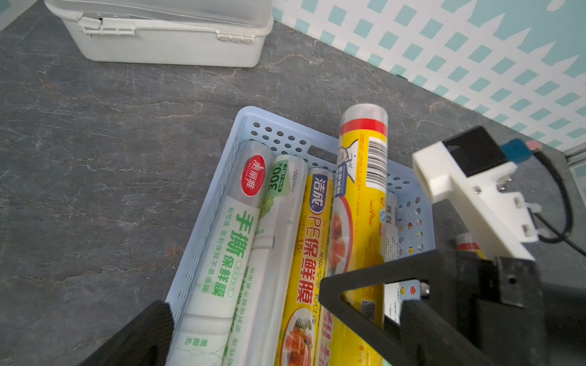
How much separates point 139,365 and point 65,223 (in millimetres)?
243

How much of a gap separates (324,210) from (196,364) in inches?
7.54

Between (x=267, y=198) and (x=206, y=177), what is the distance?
8.9 cm

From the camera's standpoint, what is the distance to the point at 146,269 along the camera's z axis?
247 mm

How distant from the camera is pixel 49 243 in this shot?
229mm

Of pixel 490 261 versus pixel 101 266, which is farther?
pixel 101 266

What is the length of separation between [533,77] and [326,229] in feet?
1.93

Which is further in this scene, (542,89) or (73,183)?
(542,89)

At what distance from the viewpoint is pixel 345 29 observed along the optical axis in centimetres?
50.8

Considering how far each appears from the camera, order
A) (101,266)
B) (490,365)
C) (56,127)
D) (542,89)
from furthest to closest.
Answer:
(542,89), (56,127), (101,266), (490,365)

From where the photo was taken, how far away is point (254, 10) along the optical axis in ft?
1.06

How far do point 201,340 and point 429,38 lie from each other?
0.61m

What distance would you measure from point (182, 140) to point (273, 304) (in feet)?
0.74

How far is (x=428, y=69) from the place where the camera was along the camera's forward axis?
553mm

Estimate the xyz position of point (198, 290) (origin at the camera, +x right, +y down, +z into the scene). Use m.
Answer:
(-0.088, 0.093, 0.218)

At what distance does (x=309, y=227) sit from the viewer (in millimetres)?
286

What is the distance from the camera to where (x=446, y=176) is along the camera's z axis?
162mm

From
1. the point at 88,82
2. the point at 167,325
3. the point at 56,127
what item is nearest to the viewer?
the point at 167,325

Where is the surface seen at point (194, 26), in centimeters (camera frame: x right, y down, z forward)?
(-13.1, -19.4, 30.8)

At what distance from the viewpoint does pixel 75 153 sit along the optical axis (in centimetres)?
26.7

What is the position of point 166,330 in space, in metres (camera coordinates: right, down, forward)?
(-0.052, 0.057, 0.096)

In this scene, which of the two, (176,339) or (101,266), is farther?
(101,266)

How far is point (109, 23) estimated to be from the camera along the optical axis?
0.27 metres
